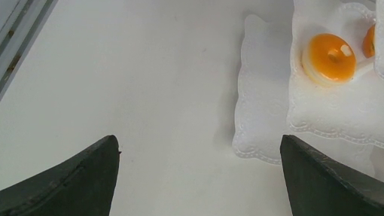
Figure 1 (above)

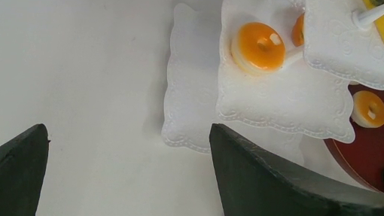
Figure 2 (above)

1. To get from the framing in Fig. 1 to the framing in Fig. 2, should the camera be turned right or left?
right
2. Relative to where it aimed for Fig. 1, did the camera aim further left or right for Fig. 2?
right
